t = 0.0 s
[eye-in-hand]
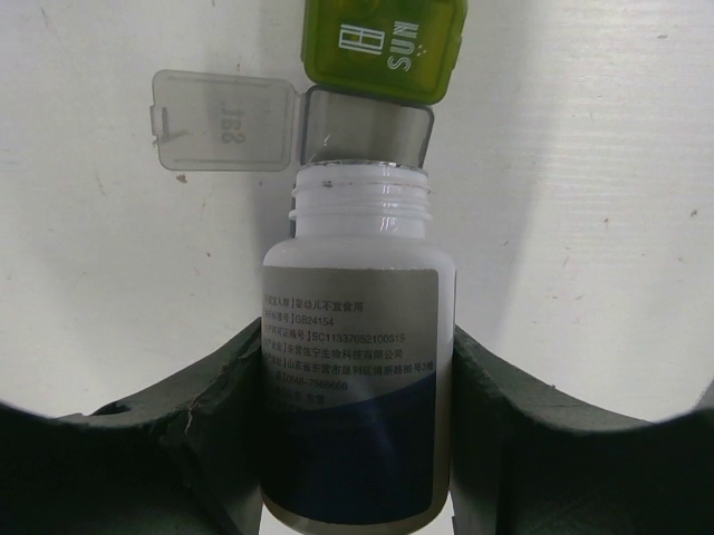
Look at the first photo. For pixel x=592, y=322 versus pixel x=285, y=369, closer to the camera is pixel x=285, y=369.
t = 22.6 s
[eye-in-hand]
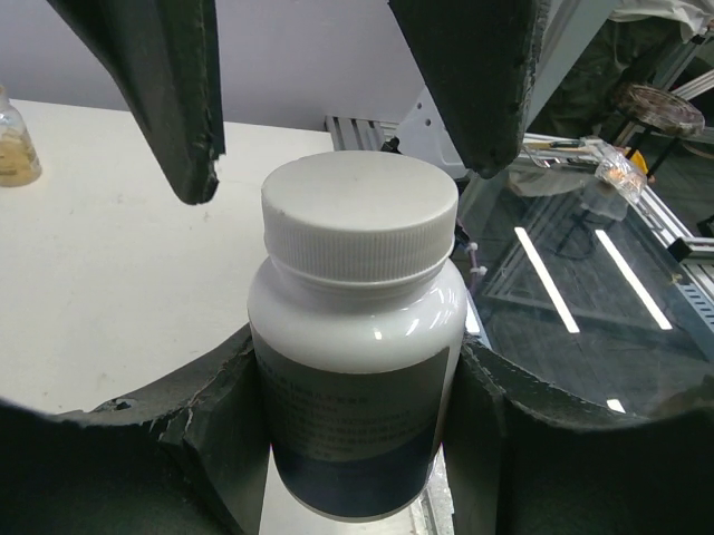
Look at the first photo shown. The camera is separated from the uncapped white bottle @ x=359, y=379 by 0.10 m.
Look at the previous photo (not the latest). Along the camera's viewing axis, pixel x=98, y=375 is 0.25 m out.
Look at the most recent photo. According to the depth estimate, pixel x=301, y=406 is 0.09 m from the camera.
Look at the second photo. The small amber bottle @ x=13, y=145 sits 0.44 m from the camera.
